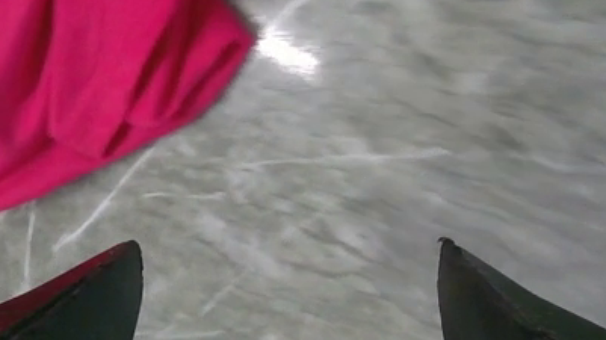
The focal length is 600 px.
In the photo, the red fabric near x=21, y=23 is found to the left of the gripper.
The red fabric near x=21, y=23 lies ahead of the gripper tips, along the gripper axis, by 12.9cm.
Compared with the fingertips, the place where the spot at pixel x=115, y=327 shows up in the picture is lower.
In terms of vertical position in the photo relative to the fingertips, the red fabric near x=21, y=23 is further up.
